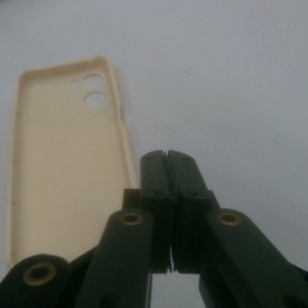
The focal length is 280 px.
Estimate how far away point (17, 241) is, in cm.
16.7
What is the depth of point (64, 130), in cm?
20.9
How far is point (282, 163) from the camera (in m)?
0.18
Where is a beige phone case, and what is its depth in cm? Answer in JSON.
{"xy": [63, 159], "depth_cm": 19.5}
